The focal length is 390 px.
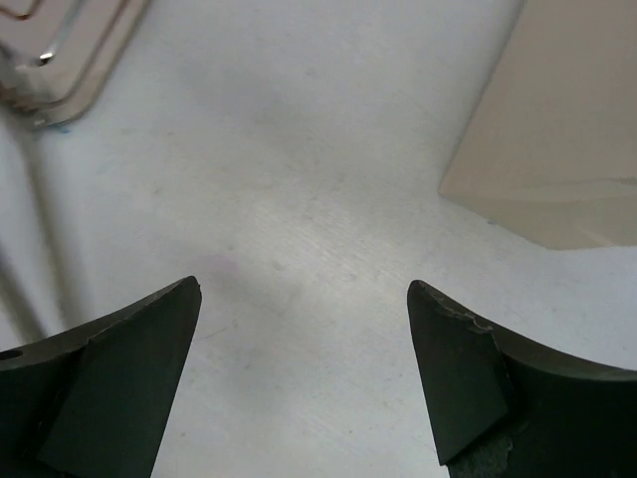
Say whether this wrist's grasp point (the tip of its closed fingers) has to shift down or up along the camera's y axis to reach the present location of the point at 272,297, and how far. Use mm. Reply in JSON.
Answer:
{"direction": "down", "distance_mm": 23}

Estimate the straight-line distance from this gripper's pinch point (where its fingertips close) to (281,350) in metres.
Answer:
0.163

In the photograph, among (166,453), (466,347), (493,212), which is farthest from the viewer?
(493,212)

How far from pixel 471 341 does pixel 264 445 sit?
25.2 cm

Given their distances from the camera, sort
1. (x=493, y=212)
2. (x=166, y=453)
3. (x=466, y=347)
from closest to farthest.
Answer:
(x=466, y=347)
(x=166, y=453)
(x=493, y=212)

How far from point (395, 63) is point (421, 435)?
1.006 feet

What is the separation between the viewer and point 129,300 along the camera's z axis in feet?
0.917

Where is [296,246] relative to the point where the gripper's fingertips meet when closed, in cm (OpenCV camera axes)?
(-1.1, -1.5, 15.3)

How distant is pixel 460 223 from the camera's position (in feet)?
1.074

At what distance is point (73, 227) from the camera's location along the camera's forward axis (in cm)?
27.4

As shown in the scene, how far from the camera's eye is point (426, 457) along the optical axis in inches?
12.42

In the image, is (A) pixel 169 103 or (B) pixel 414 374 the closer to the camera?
(A) pixel 169 103

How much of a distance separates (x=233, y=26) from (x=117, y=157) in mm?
134

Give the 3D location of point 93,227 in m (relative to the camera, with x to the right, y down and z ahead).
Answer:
(-0.161, -0.012, 0.277)

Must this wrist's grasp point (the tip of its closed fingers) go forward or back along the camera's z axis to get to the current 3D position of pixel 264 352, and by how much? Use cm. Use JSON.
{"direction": "forward", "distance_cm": 14.6}

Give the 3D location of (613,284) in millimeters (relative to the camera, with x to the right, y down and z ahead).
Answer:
(270, 36, 353)

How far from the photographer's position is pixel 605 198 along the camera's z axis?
0.219 meters

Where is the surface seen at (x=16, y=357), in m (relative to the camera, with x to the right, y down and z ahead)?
(-0.058, 0.022, 0.074)

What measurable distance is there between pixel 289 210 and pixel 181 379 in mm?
149

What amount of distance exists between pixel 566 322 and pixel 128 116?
399 millimetres

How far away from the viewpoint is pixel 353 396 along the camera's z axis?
12.06 inches

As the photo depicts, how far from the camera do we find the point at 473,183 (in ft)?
0.965

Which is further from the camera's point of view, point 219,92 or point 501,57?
point 501,57

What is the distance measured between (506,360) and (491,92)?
30.7 centimetres

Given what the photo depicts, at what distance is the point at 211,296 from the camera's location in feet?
0.950

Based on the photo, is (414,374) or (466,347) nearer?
(466,347)

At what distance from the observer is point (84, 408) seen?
77 millimetres
